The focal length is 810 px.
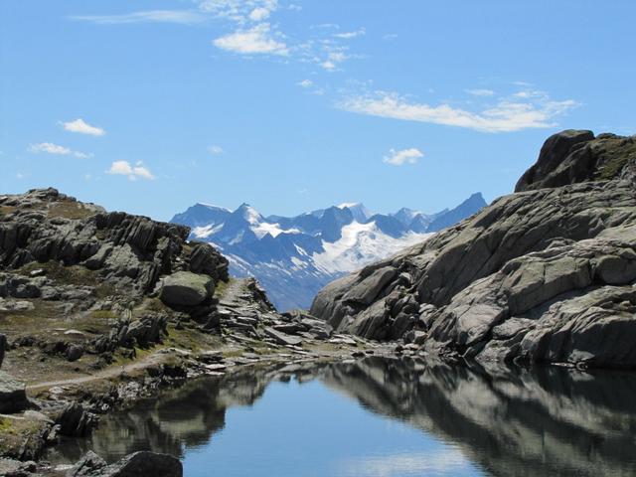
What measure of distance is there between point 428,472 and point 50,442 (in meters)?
29.8

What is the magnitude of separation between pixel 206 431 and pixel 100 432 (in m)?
11.1

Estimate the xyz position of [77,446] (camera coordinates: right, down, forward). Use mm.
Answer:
(-19284, 16660, 64750)

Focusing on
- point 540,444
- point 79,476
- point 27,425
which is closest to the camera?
point 79,476

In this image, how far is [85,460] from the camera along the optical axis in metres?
51.9

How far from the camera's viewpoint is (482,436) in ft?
254

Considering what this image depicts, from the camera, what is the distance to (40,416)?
65750 mm

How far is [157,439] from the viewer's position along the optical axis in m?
71.9

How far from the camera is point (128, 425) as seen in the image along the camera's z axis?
3014 inches

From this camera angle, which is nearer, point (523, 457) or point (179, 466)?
point (179, 466)

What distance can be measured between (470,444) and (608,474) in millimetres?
15186

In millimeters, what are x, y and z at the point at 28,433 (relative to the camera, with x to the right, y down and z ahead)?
(-21346, 14389, 59625)

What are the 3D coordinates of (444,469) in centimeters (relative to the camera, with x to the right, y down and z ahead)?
(1005, 1833, 6419)

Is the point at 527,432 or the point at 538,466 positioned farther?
the point at 527,432

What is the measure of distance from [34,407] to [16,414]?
3759 mm

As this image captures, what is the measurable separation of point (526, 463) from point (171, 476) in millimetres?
29780

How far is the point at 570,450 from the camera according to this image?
7069cm

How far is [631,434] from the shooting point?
76.6 m

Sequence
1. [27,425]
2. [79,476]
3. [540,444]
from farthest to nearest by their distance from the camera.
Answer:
[540,444]
[27,425]
[79,476]

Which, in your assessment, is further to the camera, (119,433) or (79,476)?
(119,433)

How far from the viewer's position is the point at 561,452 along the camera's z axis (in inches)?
2756

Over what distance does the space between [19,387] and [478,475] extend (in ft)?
124

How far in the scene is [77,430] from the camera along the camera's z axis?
225ft
